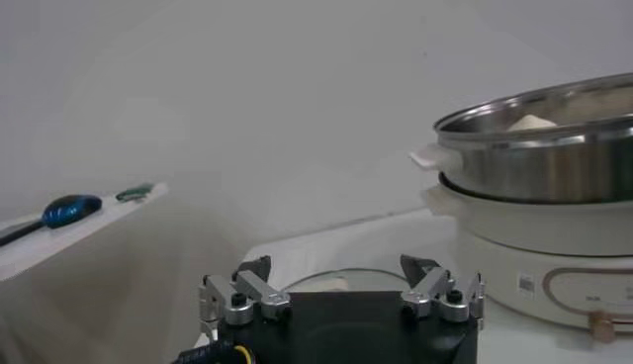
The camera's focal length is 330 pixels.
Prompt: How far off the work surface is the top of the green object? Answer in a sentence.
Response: Its top is 21.6cm up.

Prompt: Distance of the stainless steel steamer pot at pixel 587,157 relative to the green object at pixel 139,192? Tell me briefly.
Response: Estimated: 62.7cm.

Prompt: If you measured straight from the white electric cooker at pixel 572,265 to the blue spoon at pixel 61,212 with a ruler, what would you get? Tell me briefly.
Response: roughly 64.2cm

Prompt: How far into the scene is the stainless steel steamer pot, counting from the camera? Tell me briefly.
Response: Roughly 27.1cm.

